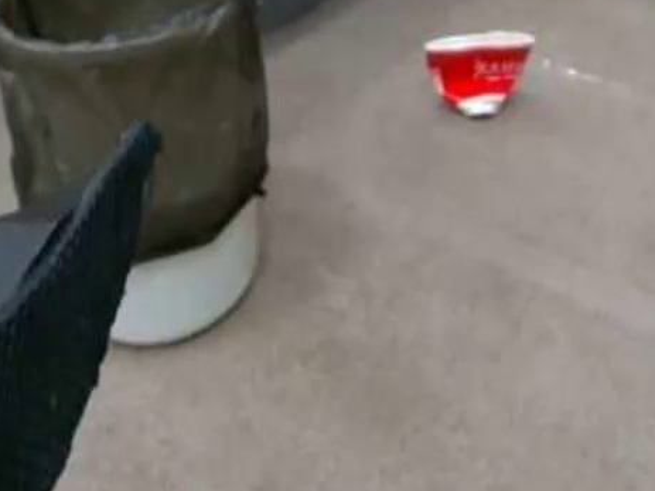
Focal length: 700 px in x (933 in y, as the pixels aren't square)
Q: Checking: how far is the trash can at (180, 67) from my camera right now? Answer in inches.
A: That's 23.1 in.
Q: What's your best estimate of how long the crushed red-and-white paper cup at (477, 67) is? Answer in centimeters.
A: That's around 13.5 cm.
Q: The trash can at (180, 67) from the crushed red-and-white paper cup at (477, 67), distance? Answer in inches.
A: Close to 21.0 in.
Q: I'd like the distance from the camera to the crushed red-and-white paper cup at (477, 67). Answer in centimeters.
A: Its depth is about 102.6 cm.
